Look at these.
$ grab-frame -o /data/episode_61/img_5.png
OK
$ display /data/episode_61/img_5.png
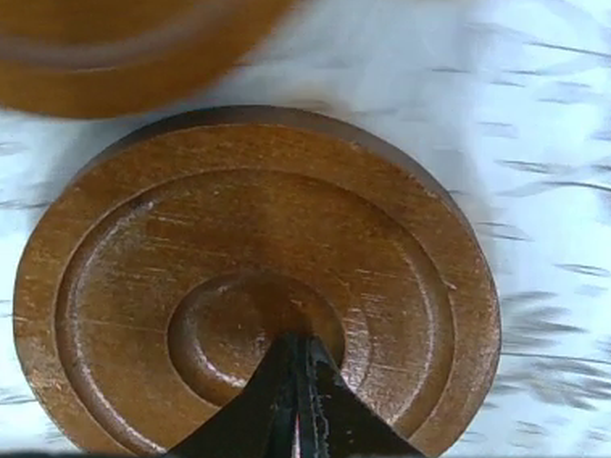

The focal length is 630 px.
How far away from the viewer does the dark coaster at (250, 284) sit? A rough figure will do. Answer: about 139 millimetres
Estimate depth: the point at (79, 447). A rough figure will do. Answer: about 157 millimetres
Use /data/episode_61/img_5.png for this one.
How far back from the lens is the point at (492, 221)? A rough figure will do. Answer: about 137 millimetres
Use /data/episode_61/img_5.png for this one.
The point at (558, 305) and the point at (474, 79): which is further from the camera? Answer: the point at (558, 305)
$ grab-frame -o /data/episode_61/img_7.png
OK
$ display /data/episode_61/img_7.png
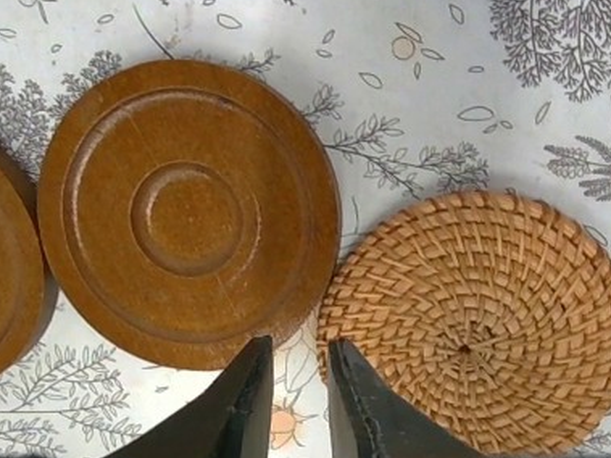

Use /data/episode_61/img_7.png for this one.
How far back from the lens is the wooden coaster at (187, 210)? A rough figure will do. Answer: about 223 millimetres
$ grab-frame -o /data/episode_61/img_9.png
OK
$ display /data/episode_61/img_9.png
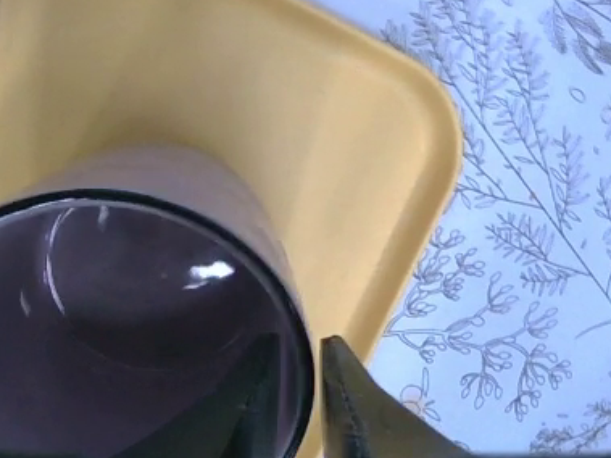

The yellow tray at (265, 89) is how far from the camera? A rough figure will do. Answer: about 215 millimetres
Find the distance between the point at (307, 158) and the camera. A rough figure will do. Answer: about 223 millimetres
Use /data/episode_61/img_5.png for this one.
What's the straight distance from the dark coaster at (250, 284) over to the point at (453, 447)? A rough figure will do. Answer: about 76 millimetres
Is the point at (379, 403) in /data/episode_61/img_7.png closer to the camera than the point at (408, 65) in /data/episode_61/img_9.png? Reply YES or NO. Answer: YES
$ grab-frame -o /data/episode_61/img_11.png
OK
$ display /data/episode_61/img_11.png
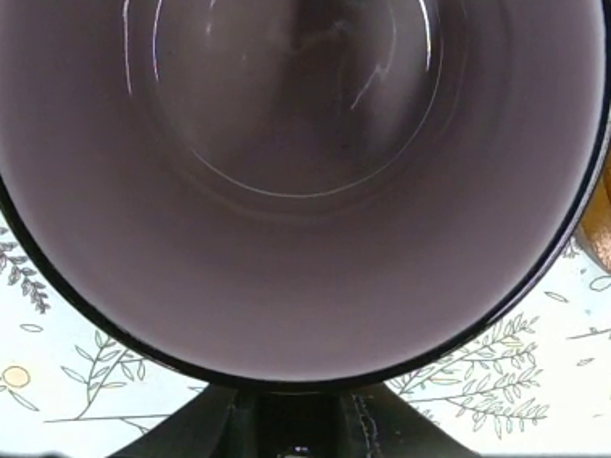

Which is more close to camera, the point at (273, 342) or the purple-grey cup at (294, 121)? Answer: the point at (273, 342)
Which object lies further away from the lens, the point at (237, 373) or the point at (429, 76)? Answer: the point at (429, 76)
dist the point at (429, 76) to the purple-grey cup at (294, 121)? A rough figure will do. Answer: about 36 millimetres
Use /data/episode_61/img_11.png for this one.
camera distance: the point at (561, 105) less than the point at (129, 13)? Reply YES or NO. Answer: YES
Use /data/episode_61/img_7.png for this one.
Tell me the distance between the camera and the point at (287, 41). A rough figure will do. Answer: about 214 millimetres
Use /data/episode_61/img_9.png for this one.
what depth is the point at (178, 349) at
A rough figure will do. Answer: about 204 millimetres
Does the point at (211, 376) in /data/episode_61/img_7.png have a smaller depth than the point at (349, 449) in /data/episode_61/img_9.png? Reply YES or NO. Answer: NO
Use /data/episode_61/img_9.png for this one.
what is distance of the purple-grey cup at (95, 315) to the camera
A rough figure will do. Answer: about 198 millimetres
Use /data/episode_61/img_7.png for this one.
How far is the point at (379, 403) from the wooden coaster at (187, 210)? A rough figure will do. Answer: about 139 millimetres
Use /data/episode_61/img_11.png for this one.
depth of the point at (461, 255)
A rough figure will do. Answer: about 105 millimetres
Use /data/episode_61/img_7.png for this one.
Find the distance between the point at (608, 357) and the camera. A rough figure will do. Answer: about 212 millimetres
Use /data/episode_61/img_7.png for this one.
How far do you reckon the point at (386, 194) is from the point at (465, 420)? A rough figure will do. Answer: about 87 millimetres
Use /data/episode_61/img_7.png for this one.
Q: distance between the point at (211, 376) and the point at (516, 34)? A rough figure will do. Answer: about 161 millimetres
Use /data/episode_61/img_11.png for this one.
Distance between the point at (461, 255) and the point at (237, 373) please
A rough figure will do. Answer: about 42 millimetres
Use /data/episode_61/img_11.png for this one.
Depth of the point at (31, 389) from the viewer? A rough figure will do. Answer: about 204 millimetres
